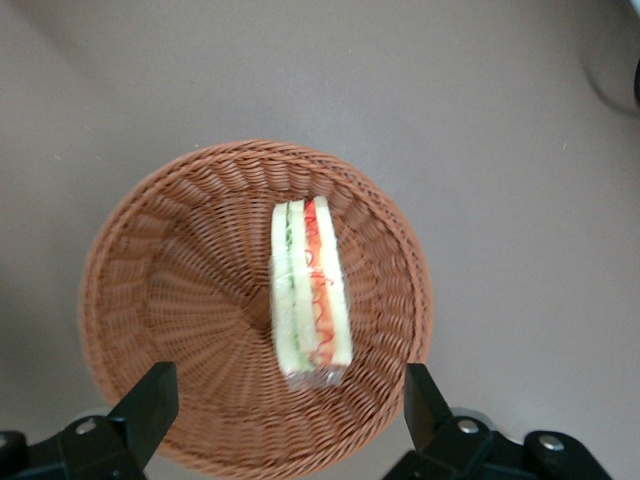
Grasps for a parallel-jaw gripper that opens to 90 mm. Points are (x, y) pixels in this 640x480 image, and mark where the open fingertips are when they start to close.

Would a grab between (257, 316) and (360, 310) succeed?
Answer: Yes

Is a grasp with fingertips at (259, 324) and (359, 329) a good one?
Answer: Yes

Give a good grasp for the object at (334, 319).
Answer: [[257, 309], [360, 302]]

